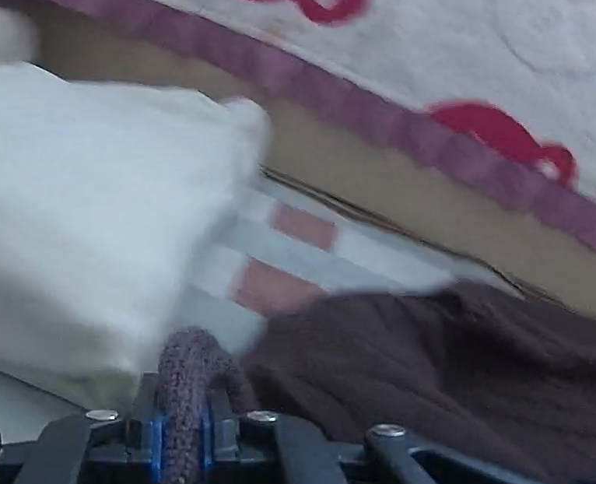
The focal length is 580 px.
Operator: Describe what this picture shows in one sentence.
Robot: A dark gripper pinches a bit of knitted material beside a dark brown garment, a bulky white cloth item and a white patterned cover with a purple edge.
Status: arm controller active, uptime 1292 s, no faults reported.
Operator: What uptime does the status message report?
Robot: 1292 s
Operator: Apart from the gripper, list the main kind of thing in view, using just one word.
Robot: Fabrics
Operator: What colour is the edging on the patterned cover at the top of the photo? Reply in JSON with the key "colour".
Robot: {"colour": "purple"}
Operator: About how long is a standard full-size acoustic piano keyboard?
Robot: A full-size piano keyboard is about 1.2 metres long.
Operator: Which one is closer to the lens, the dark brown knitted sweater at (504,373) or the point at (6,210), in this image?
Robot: The point at (6,210)
